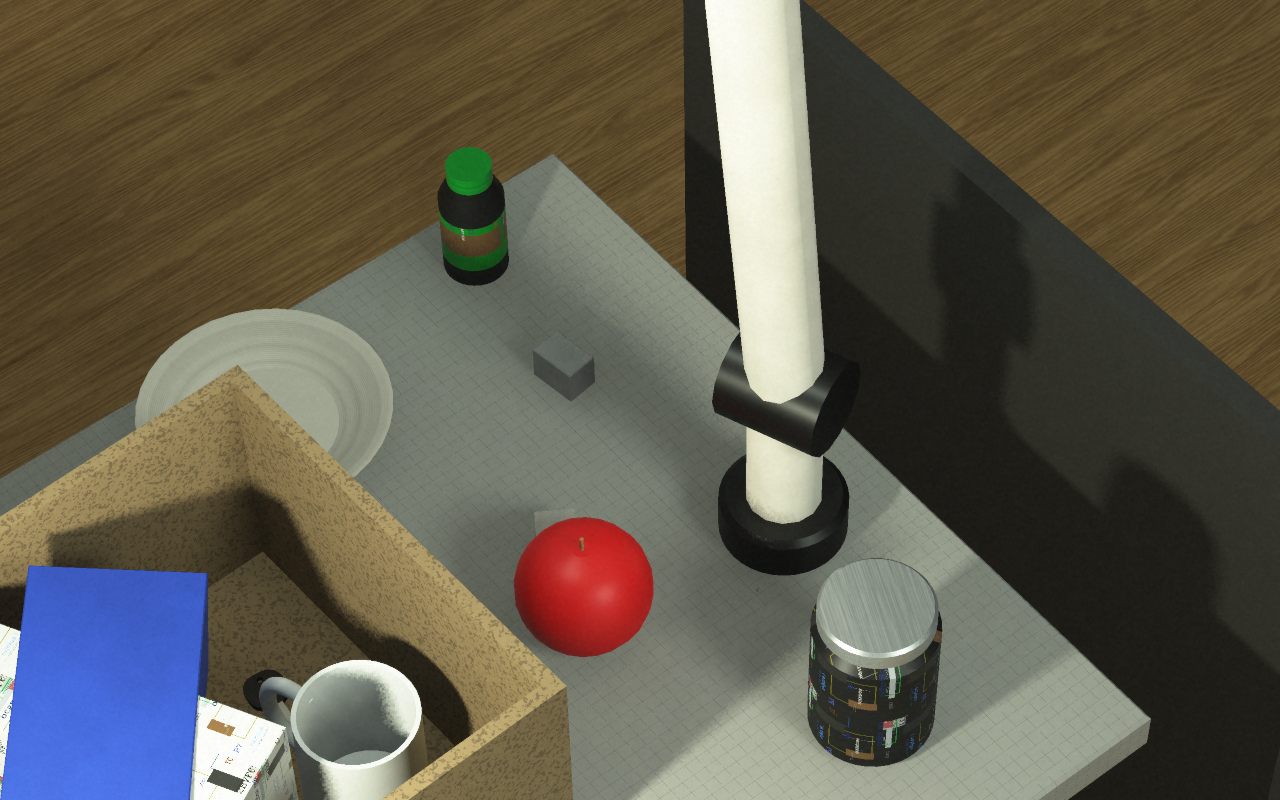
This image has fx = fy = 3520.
Measured point to point, the block seen at x=563, y=366 and the jar seen at x=874, y=662 are 0.35 meters apart.
Straight-line distance, the bottle seen at x=472, y=219 to the mug seen at x=351, y=729: 0.37 meters.
The jar seen at x=874, y=662 appears at a camera distance of 1.99 meters.
The segment joining pixel x=764, y=662 and pixel x=248, y=130 has a length of 1.28 meters.
Pixel x=1158, y=204 sits 3.18 meters from the camera.
The camera sees the block seen at x=563, y=366 at a depth of 2.24 meters.
Pixel x=248, y=130 is more remote from the camera than pixel x=794, y=96 by 1.44 meters.
Between pixel x=958, y=118 and pixel x=249, y=492, the nearer to the camera turns out to be pixel x=249, y=492.
